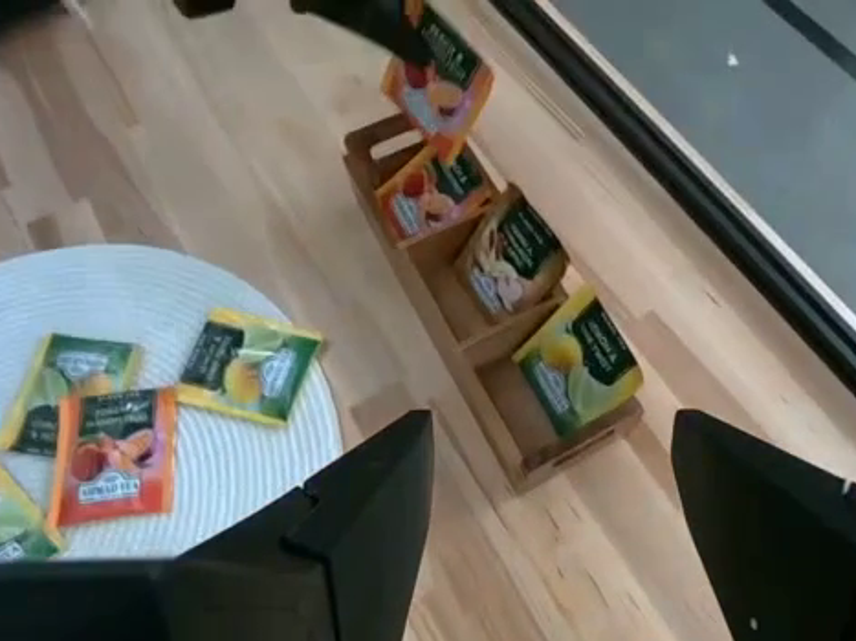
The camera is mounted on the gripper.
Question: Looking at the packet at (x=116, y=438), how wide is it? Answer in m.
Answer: About 0.068 meters

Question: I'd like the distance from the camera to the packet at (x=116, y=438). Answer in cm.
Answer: About 35.2 centimeters

